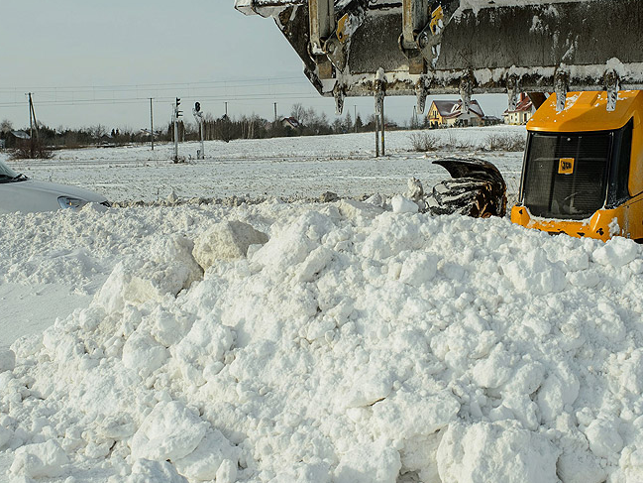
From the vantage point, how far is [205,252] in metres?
5.20

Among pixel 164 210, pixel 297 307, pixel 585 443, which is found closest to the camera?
pixel 585 443

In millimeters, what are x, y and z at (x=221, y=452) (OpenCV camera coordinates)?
(-434, 917, 3631)

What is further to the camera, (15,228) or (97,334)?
(15,228)

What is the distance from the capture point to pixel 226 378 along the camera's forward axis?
403cm

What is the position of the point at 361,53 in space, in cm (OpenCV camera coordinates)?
(32, -154, 662)

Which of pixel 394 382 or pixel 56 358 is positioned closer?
pixel 394 382

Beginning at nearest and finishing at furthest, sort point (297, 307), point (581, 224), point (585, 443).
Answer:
point (585, 443) → point (297, 307) → point (581, 224)

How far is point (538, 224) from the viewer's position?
6102 millimetres

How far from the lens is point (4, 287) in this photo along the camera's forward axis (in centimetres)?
696

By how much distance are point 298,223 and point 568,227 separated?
7.45ft

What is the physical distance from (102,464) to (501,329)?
6.38 ft

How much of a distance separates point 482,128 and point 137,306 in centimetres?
4627

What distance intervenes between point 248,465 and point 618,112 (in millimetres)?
3933

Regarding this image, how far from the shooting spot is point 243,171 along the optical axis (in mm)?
24914

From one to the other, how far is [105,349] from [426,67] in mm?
2735

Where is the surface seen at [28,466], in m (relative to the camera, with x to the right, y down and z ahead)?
(-1.26, 0.97, 3.64)

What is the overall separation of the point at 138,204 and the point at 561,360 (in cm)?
1075

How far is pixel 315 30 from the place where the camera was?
224 inches

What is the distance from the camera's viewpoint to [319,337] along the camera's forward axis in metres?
4.09

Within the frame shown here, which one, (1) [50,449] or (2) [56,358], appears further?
(2) [56,358]

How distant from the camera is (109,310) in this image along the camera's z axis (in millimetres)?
5022

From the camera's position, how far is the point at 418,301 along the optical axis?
4037mm
